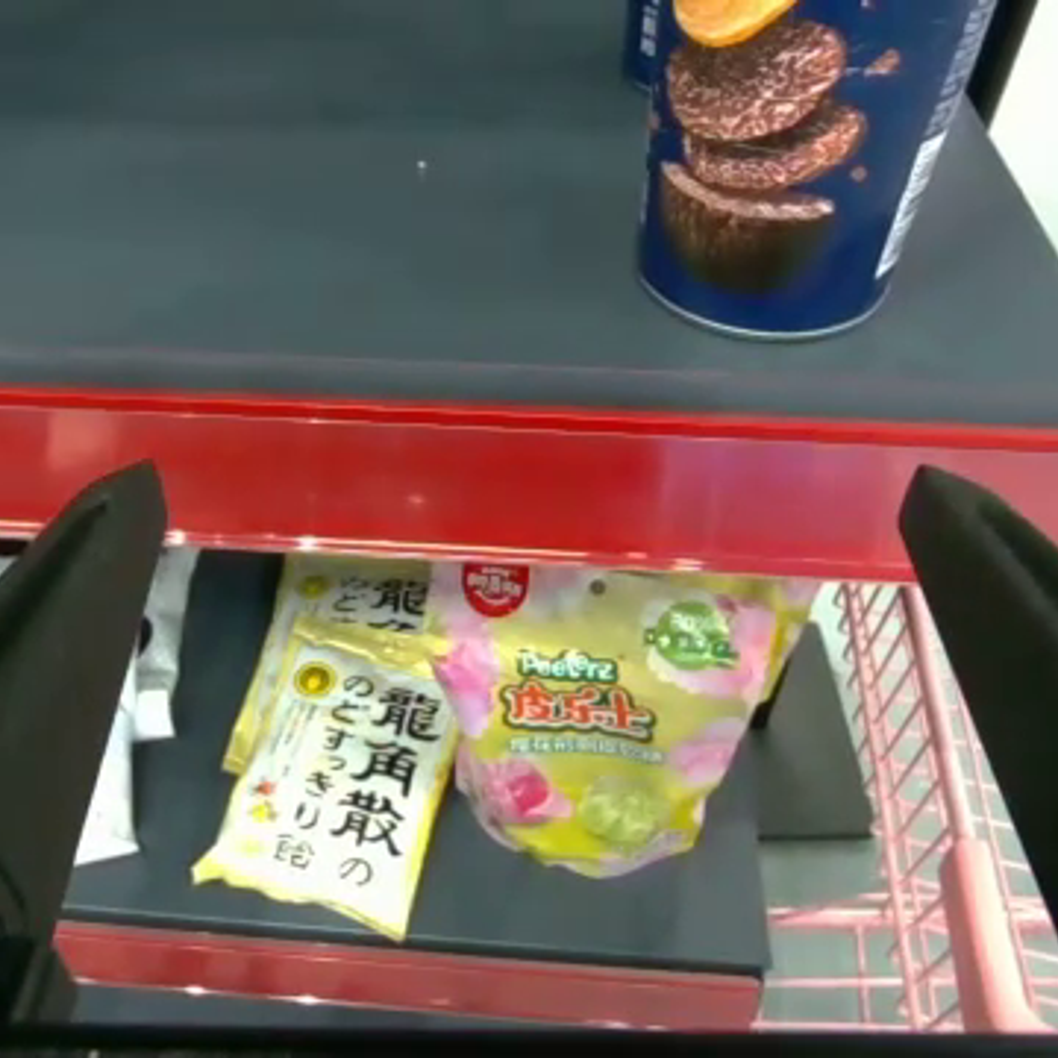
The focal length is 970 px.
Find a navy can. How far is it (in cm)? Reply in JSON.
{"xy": [800, 113], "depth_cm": 19.6}
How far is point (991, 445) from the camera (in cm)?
22.2
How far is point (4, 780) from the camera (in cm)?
8.5
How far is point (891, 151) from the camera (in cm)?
20.3
